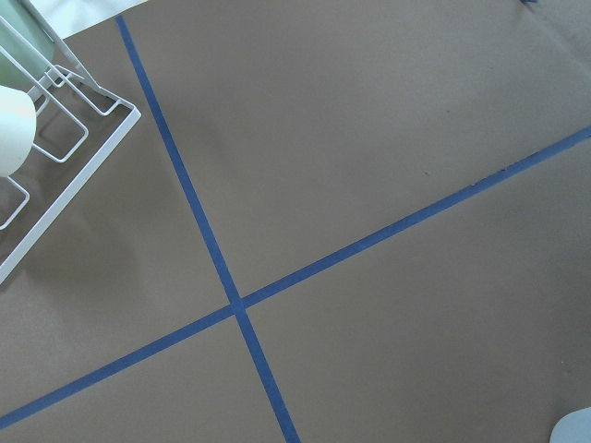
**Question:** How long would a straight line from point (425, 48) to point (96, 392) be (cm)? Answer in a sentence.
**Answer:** The segment joining point (425, 48) and point (96, 392) has a length of 45.1 centimeters.

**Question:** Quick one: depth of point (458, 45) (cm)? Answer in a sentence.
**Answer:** From the lens, point (458, 45) is about 44.3 centimeters away.

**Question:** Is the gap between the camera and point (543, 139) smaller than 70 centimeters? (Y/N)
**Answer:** Y

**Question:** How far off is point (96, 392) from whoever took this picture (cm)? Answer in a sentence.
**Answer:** Point (96, 392) has a depth from the camera of 35.6 centimeters.

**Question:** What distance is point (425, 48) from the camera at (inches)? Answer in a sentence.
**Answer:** In camera coordinates, point (425, 48) has a depth of 17.6 inches.

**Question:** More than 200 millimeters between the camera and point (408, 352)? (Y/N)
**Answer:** Y

